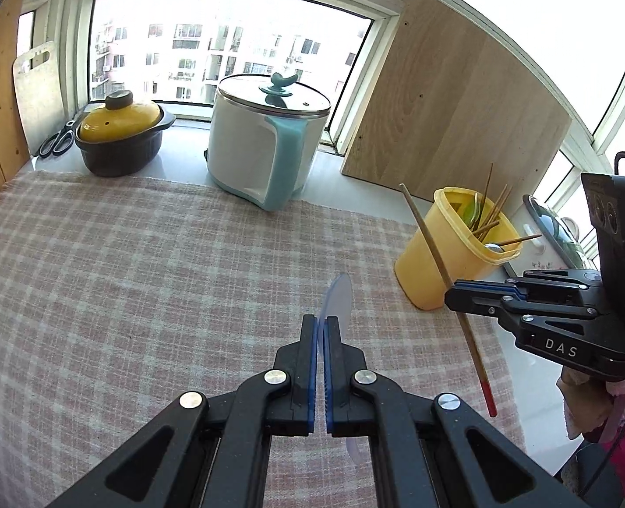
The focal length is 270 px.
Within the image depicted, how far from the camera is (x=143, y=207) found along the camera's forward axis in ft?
1.045

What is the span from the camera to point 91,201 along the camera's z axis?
29.4 cm

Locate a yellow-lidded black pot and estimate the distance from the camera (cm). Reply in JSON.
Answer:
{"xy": [119, 132], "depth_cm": 28.7}

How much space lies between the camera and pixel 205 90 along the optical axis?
490mm

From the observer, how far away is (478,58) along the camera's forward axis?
1.138ft

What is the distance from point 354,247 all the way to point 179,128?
1.415 ft

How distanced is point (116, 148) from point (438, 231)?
1.471ft

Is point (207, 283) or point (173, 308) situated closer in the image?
point (173, 308)

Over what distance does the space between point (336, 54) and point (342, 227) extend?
377 mm

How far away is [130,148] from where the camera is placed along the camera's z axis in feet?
1.024

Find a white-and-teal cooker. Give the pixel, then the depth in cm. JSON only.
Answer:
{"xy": [265, 149], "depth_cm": 31.3}

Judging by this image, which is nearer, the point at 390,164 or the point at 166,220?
the point at 166,220

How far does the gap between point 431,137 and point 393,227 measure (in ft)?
0.703

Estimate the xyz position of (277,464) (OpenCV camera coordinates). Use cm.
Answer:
(-3.2, 18.8, 18.6)

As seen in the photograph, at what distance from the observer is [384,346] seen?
0.984ft

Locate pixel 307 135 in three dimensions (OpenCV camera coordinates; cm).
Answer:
(-0.7, -15.4, 32.7)

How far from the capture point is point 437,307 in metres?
0.351

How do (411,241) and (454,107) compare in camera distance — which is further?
(454,107)

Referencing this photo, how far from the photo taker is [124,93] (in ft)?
0.945

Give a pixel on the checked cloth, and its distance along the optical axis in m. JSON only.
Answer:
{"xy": [141, 285], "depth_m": 0.254}
